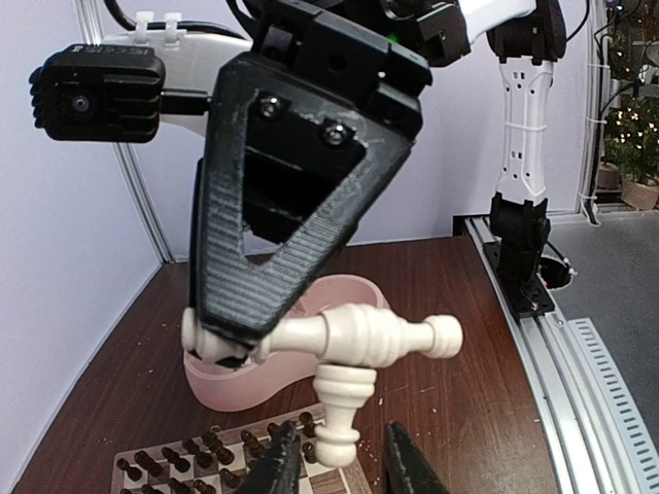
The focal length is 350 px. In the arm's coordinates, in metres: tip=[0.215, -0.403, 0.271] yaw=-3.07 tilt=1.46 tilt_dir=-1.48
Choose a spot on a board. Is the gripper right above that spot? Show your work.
Board: pixel (319, 479)
Where the gripper would land: (343, 436)
Offset right in the image ≈ -0.067 m
Offset up in the image ≈ 0.086 m, after correcting for the viewing angle (in raw pixels, the point is below the landing spot)
Image right, in the arm's axes = (cos(yaw), sin(yaw)) = (cos(-3.07), sin(-3.07)) = (-0.997, -0.072)
Image up, in the arm's axes = (-sin(yaw), cos(yaw)) = (0.072, -0.997)
Move = offset right × image right + offset up × image up = -0.067 × (-0.997, -0.072) + 0.086 × (0.072, -0.997) = (0.073, -0.081) m
Target = tip + move = (0.215, -0.403) + (0.073, -0.081) = (0.288, -0.484) m
Distance to move = √(0.073² + (-0.081)²) = 0.109 m
Lined up (within 0.02 m)? 0.109 ≥ 0.02, so no
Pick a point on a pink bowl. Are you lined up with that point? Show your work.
Pink bowl: pixel (224, 390)
Where the gripper would land: (343, 436)
Offset right in the image ≈ -0.187 m
Offset up in the image ≈ 0.196 m
Image right, in the arm's axes = (cos(yaw), sin(yaw)) = (cos(-3.07), sin(-3.07)) = (-0.997, -0.072)
Image up, in the arm's axes = (-sin(yaw), cos(yaw)) = (0.072, -0.997)
Move = offset right × image right + offset up × image up = -0.187 × (-0.997, -0.072) + 0.196 × (0.072, -0.997) = (0.201, -0.182) m
Target = tip + move = (0.215, -0.403) + (0.201, -0.182) = (0.416, -0.585) m
Distance to move = √(0.201² + (-0.182)²) = 0.271 m
Lined up (within 0.02 m)? 0.271 ≥ 0.02, so no
